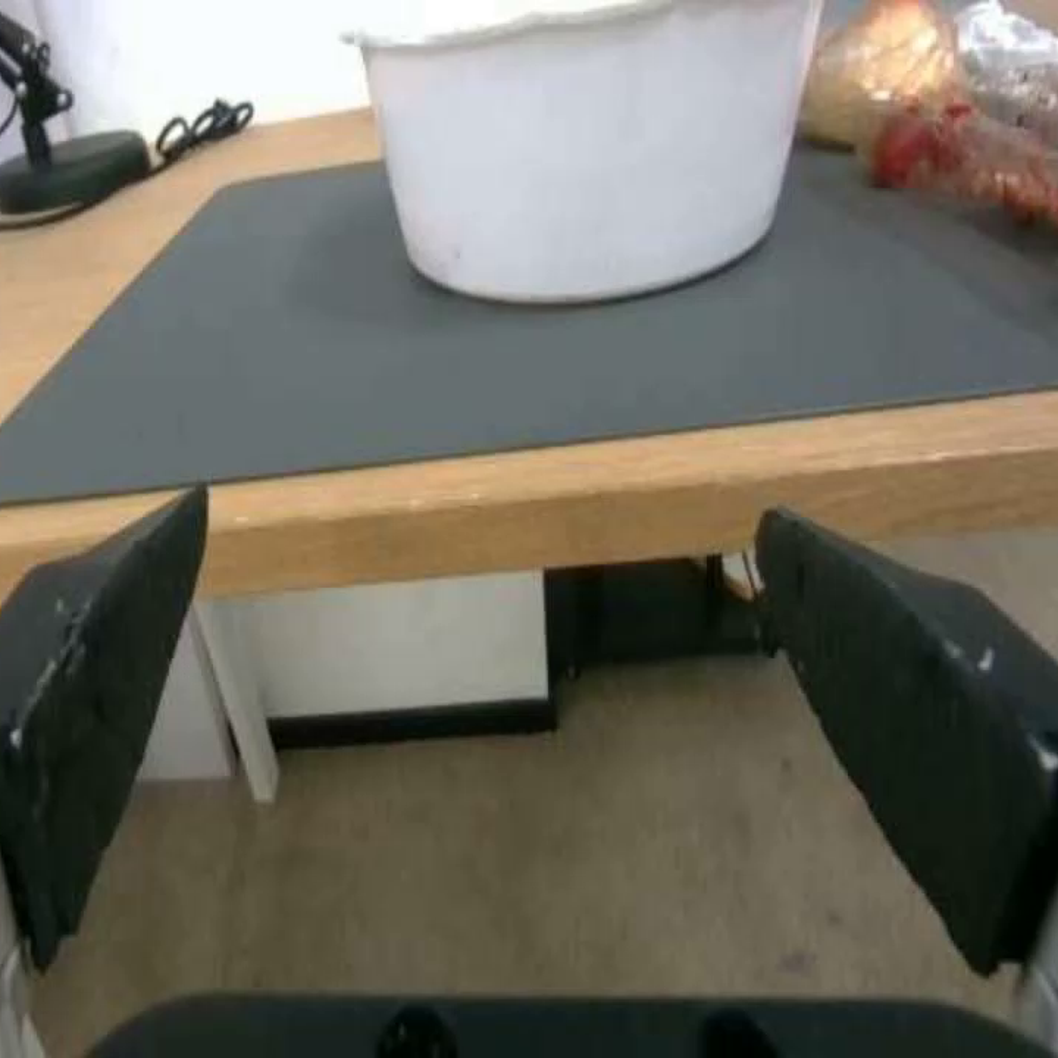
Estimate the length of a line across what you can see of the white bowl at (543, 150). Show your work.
True size ≈ 18.5 cm
Endpoints: (384, 150), (789, 150)
Size in the image = 789 − 384 = 405 px
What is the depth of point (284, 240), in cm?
48.4
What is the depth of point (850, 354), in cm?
27.4
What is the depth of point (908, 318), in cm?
28.6
